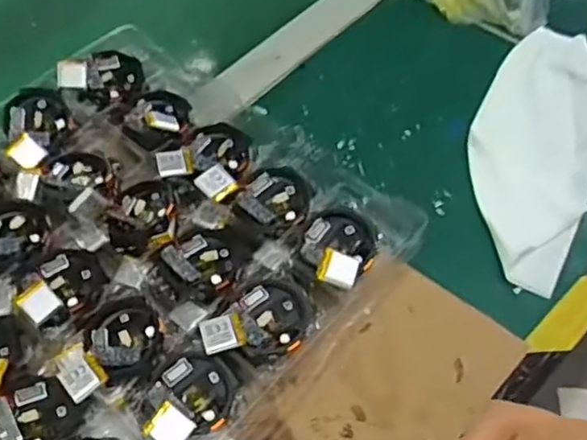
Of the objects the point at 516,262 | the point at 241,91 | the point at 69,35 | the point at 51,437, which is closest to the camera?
the point at 51,437

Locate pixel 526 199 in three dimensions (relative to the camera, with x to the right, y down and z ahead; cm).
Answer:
(16.0, -1.1, 45.5)

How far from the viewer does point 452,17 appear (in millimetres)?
582

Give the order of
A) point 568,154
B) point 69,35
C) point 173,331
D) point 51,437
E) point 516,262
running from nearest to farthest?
point 51,437, point 173,331, point 516,262, point 568,154, point 69,35

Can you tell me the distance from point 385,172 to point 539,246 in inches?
4.74

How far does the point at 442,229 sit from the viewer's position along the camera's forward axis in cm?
45.1

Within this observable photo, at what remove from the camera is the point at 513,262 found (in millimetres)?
428

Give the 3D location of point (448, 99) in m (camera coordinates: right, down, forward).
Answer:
(0.119, -0.090, 0.519)

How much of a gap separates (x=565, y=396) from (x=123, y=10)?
1.03 m

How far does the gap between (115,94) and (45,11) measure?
0.20 meters

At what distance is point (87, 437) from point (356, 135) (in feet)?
1.00

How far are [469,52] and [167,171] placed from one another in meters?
0.28

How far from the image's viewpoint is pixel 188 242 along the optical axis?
39.8 cm

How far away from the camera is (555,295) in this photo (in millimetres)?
421

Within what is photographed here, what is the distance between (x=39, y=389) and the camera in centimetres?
33.6

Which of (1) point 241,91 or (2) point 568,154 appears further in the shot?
(1) point 241,91

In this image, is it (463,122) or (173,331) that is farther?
(463,122)

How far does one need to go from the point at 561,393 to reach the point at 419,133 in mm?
890

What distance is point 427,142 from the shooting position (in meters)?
0.49

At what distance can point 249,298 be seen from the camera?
0.37 meters

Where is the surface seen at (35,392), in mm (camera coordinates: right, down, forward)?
(-151, 100, 334)

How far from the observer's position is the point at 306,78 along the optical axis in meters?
0.54

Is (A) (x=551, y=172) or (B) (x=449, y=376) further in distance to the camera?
(A) (x=551, y=172)
